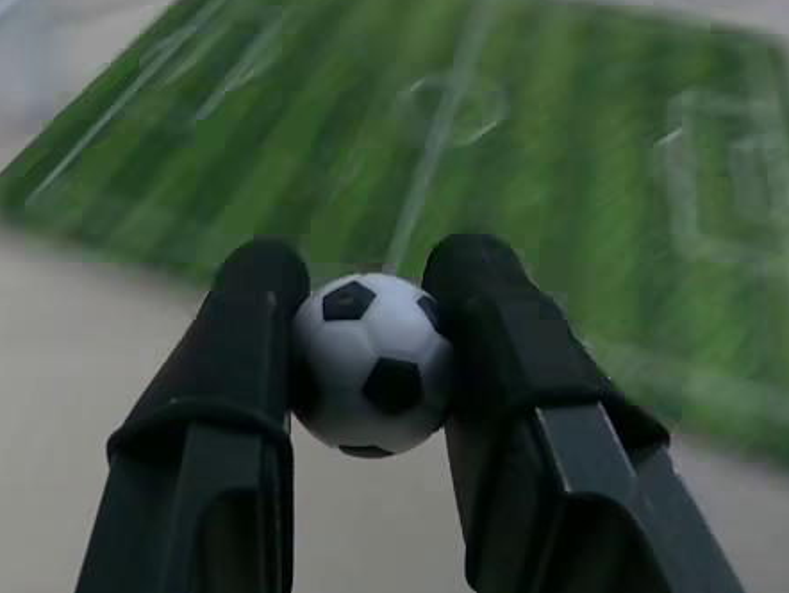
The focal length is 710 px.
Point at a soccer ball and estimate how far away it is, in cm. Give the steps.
Position in the image: (372, 361)
Opposite edges: (373, 274), (373, 456)
Size in the image = 456 - 274 = 182 px
Real size ≈ 2.1 cm
Depth = focal length * real size / size in the image = 710 * 2.1 / 182 = 8.2 cm
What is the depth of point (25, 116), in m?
0.238
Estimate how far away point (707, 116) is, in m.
0.236
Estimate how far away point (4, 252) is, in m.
0.194
